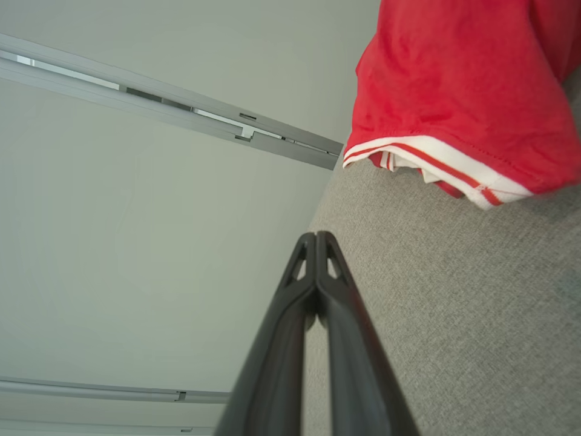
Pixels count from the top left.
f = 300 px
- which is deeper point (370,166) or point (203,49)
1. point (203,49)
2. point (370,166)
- 1
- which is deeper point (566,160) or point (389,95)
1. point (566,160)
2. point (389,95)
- 2
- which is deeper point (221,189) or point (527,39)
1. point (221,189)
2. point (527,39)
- 1
